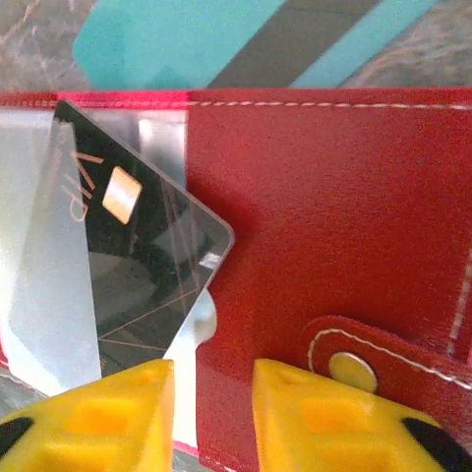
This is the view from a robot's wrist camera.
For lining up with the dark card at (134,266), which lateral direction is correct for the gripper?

Left

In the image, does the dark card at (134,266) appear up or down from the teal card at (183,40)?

Down

